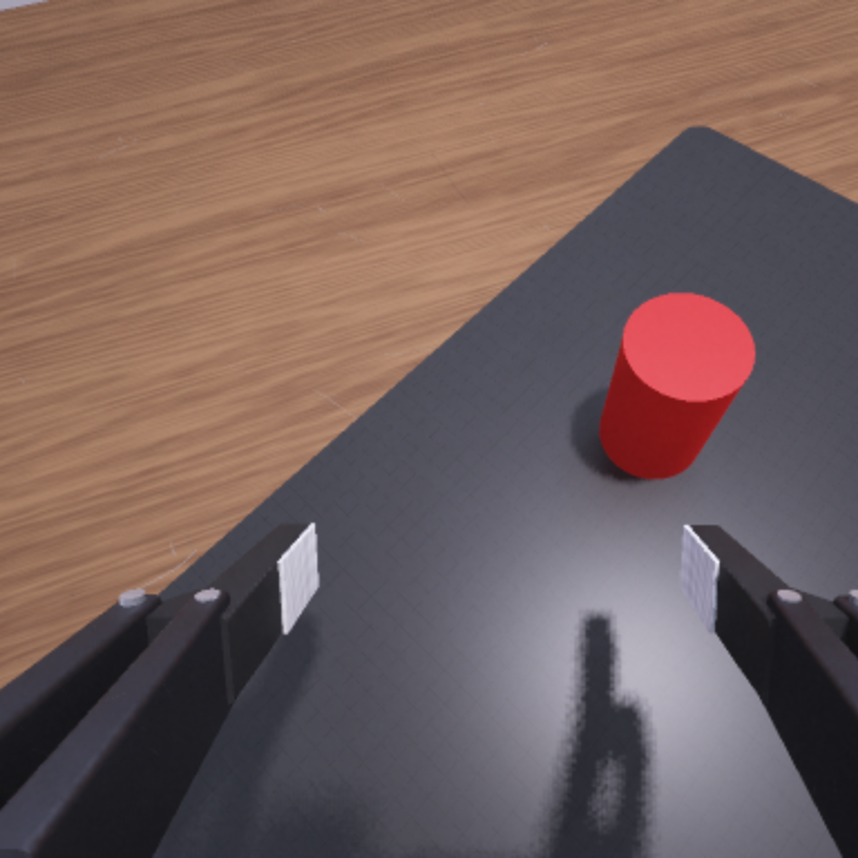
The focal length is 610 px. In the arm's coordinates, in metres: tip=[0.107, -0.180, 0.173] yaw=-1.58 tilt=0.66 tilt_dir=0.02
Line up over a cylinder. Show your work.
Cylinder: at (673, 383)
Spot straight below the gripper: (505, 615)
Error right in the picture ≈ 0.063 m
Error up in the picture ≈ 0.071 m
Picture right, in the arm's axes = (cos(yaw), sin(yaw)) = (cos(-1.58), sin(-1.58)) = (-0.009, -1.000)
Picture up, in the arm's axes = (-sin(yaw), cos(yaw)) = (1.000, -0.009)
Move = error right * picture right + error up * picture up = 0.063 * (-0.009, -1.000) + 0.071 * (1.000, -0.009) = (0.070, -0.064) m
New position = tip + move = (0.107, -0.180) + (0.070, -0.064) = (0.177, -0.244) m
Length of the move = sqrt(0.070^2 + (-0.064)^2) = 0.095 m
Already lined up (within 0.02 m)? 0.095 >= 0.02, so no
